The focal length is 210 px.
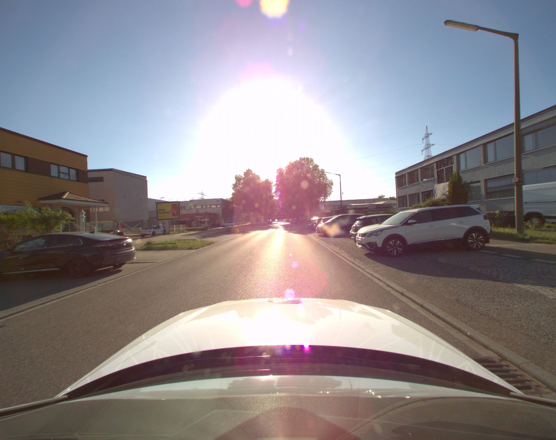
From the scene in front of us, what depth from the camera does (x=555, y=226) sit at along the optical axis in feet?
38.6

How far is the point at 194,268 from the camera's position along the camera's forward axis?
7.29 metres

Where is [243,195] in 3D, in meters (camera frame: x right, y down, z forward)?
(-12.44, -7.44, 66.57)

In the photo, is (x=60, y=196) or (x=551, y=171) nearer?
(x=551, y=171)

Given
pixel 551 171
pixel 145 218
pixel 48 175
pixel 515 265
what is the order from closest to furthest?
pixel 515 265
pixel 551 171
pixel 48 175
pixel 145 218

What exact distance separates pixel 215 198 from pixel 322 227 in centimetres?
5297

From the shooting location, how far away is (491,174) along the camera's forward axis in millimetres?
17962

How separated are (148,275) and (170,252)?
17.1 feet

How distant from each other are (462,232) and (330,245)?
5797 mm

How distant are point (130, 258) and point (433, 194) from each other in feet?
98.9

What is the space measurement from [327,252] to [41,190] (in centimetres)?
2393

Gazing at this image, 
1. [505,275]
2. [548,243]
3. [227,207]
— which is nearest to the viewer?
[505,275]

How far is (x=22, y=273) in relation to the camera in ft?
21.5

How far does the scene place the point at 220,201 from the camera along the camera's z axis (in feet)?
212

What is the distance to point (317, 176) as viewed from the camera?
216ft

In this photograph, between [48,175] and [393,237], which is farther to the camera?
[48,175]

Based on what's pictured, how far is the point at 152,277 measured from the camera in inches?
252

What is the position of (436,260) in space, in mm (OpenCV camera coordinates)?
(4758, 1282, 6408)

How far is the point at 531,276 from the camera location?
444cm

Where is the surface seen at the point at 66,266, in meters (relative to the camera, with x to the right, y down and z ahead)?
(-6.91, 1.52, 6.68)

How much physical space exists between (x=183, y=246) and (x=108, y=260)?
688 cm

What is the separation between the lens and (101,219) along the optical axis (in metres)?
28.8
